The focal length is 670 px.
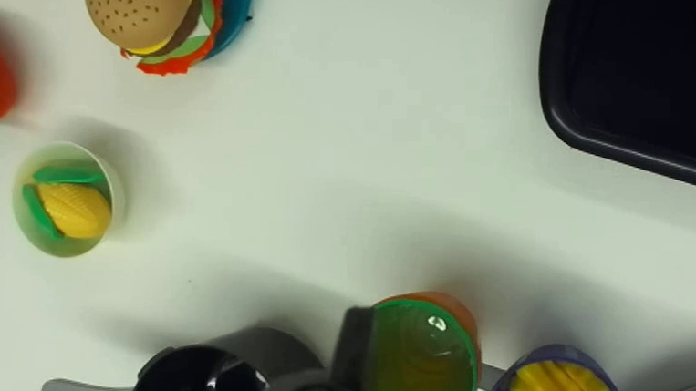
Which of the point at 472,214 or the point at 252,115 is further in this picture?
the point at 252,115

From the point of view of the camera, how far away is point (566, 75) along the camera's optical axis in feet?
1.225

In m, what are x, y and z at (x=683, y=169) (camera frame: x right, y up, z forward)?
(0.186, 0.015, 0.355)

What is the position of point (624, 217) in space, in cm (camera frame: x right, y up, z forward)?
(16.9, -1.3, 39.4)

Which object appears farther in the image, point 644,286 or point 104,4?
point 104,4

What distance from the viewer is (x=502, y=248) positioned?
1.379 feet

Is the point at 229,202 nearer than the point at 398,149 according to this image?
No

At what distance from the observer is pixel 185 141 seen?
490 mm

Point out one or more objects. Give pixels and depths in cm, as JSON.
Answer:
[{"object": "green cup", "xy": [422, 366], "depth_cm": 41.8}]

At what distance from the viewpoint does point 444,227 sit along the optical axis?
432 mm

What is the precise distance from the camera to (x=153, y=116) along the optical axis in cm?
49.8

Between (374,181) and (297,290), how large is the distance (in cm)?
9.5

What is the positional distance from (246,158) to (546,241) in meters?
0.211

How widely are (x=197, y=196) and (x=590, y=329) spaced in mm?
284

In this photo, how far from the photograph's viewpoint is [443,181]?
431mm

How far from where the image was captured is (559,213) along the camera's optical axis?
40.7 cm

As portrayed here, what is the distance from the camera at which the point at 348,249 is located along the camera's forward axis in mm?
455

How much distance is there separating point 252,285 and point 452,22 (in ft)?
0.740
